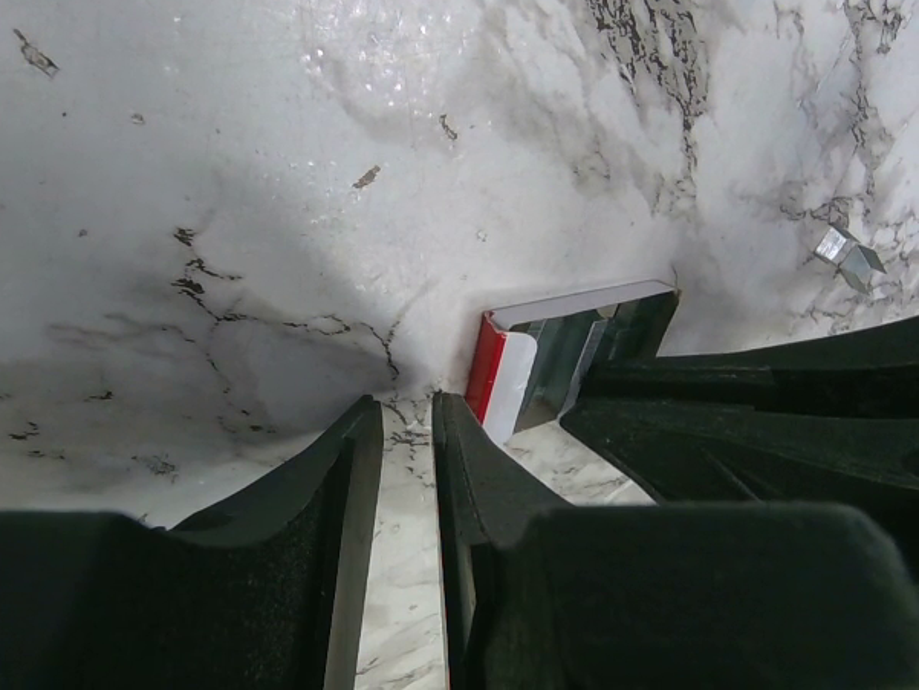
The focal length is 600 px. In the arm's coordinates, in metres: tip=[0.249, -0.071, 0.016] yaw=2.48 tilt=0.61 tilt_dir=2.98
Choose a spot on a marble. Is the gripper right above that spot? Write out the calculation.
Marble: pixel (243, 214)
Where the gripper would land: (395, 392)
Error right in the picture ≈ -0.029 m
Error up in the picture ≈ 0.056 m
Picture right, in the arm's axes = (cos(yaw), sin(yaw)) = (cos(2.48), sin(2.48)) = (-0.789, 0.614)
Picture up, in the arm's axes = (-sin(yaw), cos(yaw)) = (-0.614, -0.789)
Move = error right * picture right + error up * picture up = -0.029 * (-0.789, 0.614) + 0.056 * (-0.614, -0.789) = (-0.012, -0.062) m
Goal = tip + move = (0.249, -0.071) + (-0.012, -0.062) = (0.237, -0.133) m
Length of the move = sqrt((-0.012)^2 + (-0.062)^2) = 0.063 m
Lined up (within 0.02 m)? 0.063 >= 0.02, so no
